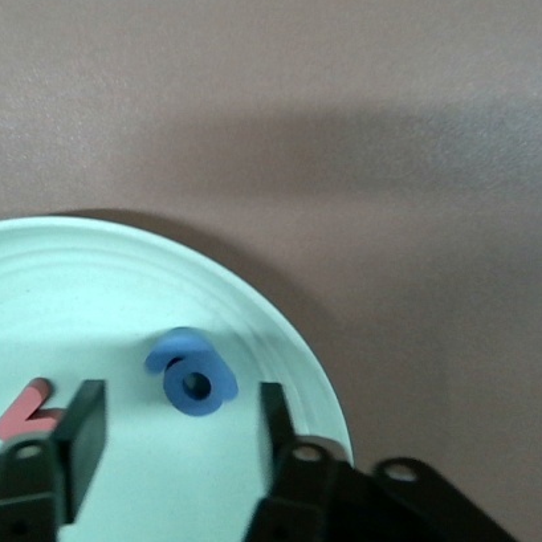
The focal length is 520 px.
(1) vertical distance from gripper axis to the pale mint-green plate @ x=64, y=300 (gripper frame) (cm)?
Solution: up 3.4 centimeters
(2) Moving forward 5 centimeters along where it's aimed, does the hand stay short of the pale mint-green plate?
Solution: no
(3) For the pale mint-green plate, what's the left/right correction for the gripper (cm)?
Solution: left 4.4 centimeters
